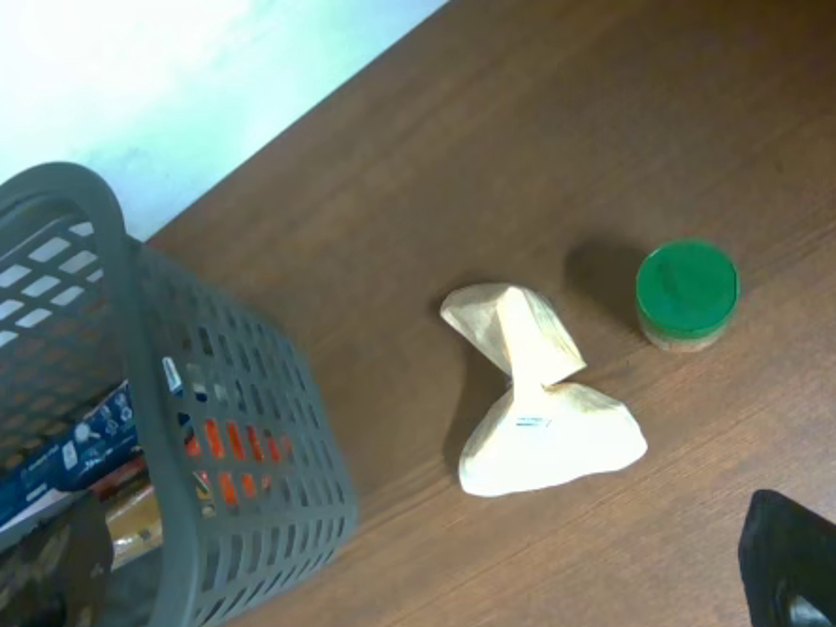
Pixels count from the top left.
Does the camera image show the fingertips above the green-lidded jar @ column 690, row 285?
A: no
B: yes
A

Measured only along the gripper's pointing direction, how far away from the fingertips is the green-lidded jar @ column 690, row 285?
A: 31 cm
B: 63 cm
A

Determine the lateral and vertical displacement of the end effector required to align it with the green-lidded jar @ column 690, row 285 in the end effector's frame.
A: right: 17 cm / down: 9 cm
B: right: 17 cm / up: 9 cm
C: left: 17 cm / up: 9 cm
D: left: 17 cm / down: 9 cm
A

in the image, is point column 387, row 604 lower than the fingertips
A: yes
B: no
A

